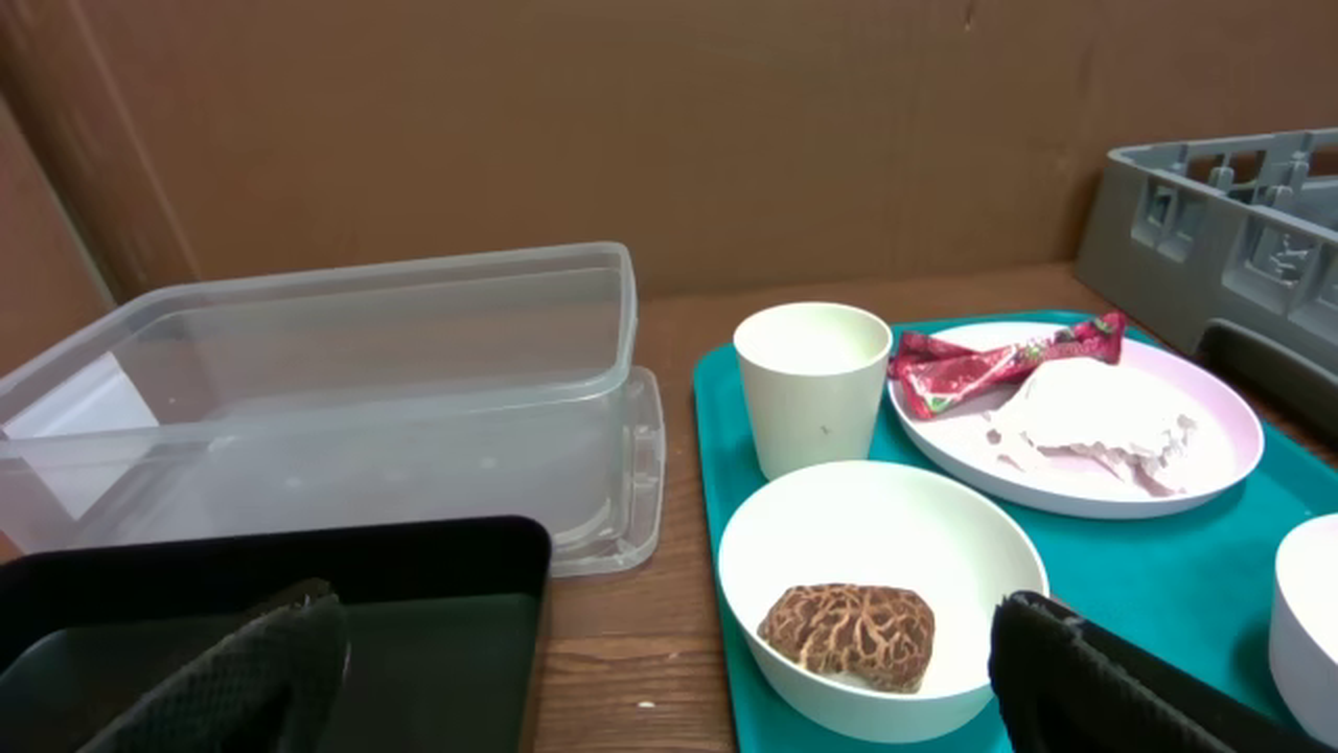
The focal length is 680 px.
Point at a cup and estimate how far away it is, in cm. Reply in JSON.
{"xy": [814, 385], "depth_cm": 30.7}
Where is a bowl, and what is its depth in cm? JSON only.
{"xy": [879, 597], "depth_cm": 26.0}
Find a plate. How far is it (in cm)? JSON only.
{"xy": [1209, 411], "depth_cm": 36.8}
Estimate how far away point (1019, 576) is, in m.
0.250
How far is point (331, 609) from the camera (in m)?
0.093
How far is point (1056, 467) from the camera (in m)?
0.345
